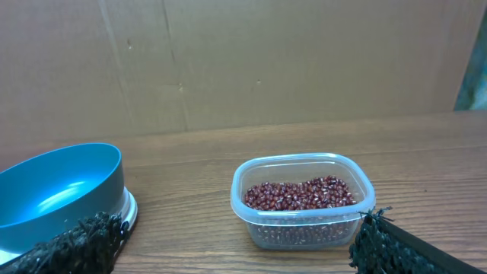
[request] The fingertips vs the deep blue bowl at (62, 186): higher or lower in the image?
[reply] In the image, the fingertips appear lower than the deep blue bowl at (62, 186).
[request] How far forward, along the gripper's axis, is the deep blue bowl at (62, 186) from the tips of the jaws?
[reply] I'd say 23.1 cm.
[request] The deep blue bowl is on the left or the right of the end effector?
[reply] Hmm, left.
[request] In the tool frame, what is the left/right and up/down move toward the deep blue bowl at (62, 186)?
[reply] Shift 27.3 cm left and 15.3 cm down.
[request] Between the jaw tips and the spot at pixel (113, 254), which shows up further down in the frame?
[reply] The spot at pixel (113, 254) is further down in the frame.
